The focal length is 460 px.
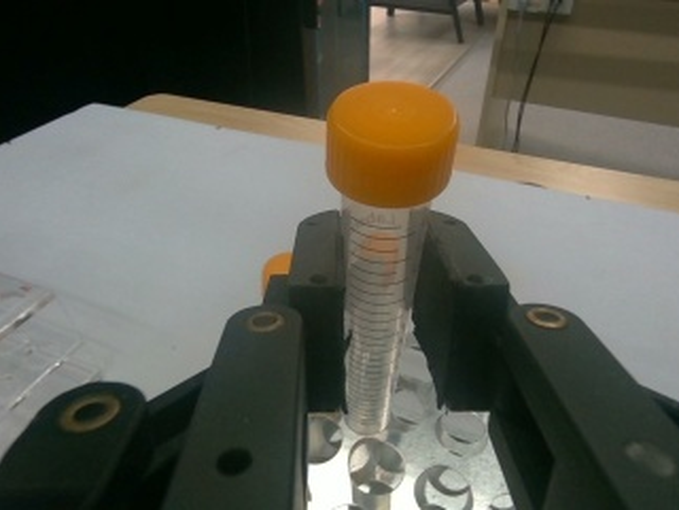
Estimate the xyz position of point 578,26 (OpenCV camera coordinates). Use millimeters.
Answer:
(669, -639, 1274)

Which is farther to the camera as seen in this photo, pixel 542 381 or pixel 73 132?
pixel 73 132

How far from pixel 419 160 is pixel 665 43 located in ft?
4.991

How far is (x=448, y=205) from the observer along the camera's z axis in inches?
15.84

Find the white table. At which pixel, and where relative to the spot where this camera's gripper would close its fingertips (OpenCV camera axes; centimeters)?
(160, 202), offset (-17.2, -5.6, 30.4)

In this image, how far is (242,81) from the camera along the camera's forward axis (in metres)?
1.457

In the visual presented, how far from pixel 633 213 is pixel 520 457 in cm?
39.4

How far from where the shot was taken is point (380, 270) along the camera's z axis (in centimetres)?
7.9

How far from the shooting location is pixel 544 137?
1.916m

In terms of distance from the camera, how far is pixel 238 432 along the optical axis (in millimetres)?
51

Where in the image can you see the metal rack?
(395, 470)

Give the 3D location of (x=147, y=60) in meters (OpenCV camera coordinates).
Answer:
(-0.462, -0.468, 1.109)

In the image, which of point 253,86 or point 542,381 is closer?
point 542,381

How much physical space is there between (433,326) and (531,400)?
0.026 meters

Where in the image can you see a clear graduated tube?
(380, 309)

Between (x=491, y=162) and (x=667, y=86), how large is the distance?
1110mm

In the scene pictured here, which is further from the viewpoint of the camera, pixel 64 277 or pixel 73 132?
pixel 73 132

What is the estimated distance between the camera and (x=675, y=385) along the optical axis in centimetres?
25.7

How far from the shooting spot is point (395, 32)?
3512 mm

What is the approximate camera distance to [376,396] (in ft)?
0.389
